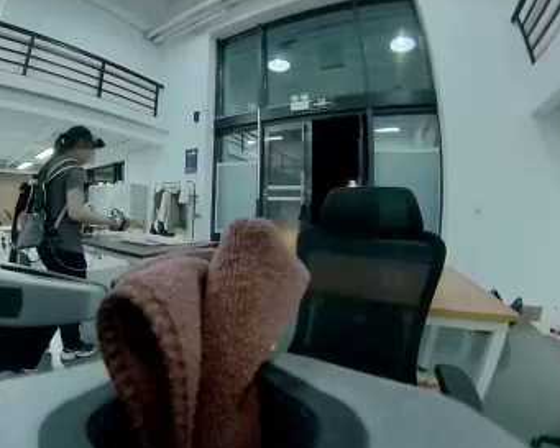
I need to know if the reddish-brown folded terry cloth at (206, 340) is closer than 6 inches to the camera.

yes

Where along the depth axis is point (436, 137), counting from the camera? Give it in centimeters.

I'd estimate 309.1 centimeters.

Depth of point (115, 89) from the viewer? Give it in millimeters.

Around 3281 millimeters.

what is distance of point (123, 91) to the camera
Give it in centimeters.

It's about 341.5 centimeters away.

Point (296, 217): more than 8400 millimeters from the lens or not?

no

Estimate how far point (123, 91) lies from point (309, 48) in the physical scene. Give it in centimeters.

Somewhere around 318.0 centimeters.

